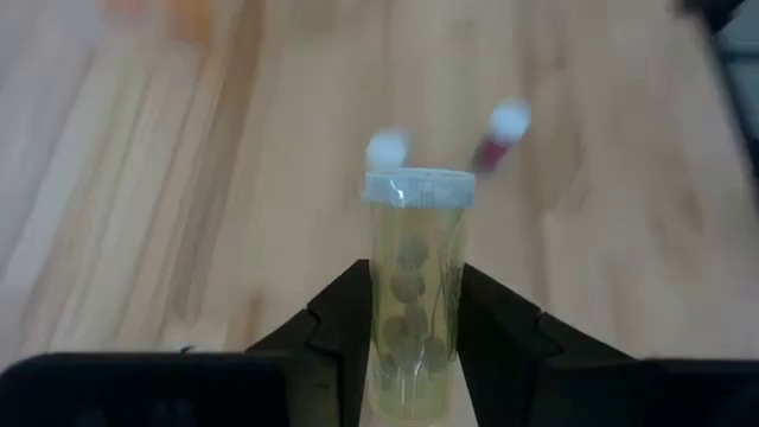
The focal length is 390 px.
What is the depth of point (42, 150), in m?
0.300
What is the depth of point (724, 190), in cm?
33.3
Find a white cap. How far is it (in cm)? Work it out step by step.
Location: (388, 144)
Endpoints: (367, 150), (408, 150)
Span in the image = 408 - 367 = 41 px
Actual span ≈ 2.8 cm
Depth = focal length × actual span / span in the image = 390 × 2.8 / 41 = 26.6 cm
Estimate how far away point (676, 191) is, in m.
0.329
